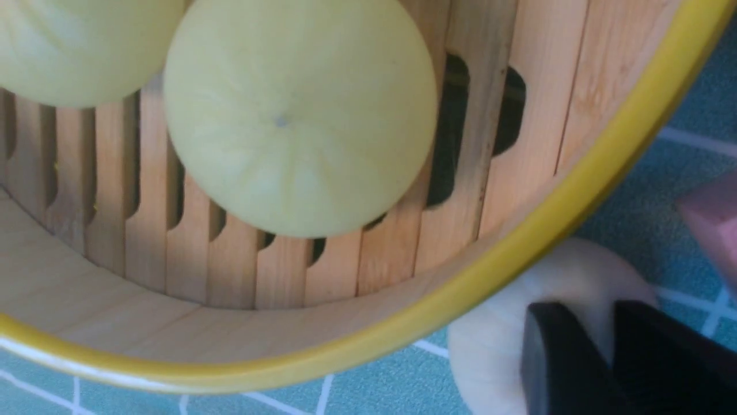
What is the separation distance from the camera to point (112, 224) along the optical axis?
0.151 metres

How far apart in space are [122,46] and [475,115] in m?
0.077

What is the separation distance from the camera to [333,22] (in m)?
0.092

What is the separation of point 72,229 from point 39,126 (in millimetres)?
31

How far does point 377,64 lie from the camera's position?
95 mm

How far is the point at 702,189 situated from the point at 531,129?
52mm

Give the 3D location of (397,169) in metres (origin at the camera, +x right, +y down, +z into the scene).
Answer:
(0.003, -0.009, 0.101)

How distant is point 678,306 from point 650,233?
21 millimetres

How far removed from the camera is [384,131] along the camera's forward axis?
9.8 cm

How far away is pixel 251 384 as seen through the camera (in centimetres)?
10.5

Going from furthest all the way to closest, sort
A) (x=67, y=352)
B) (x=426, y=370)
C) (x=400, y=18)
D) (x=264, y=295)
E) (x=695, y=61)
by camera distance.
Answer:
(x=426, y=370) → (x=264, y=295) → (x=67, y=352) → (x=400, y=18) → (x=695, y=61)

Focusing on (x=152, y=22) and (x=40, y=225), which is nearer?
(x=152, y=22)

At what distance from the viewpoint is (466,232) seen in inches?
4.72

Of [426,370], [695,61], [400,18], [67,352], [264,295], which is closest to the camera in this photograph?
[695,61]

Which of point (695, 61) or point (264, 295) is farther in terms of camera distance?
point (264, 295)

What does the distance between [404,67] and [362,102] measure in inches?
0.42

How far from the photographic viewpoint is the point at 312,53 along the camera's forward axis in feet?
0.302

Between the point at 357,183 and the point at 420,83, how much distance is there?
0.074 ft

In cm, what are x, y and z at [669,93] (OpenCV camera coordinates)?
(4.2, -1.8, 7.6)

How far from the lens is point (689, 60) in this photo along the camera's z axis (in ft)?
0.247

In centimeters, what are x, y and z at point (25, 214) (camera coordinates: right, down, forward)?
(-10.5, -0.1, 15.6)

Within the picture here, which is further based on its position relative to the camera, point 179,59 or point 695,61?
point 179,59

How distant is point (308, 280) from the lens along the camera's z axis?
0.135m
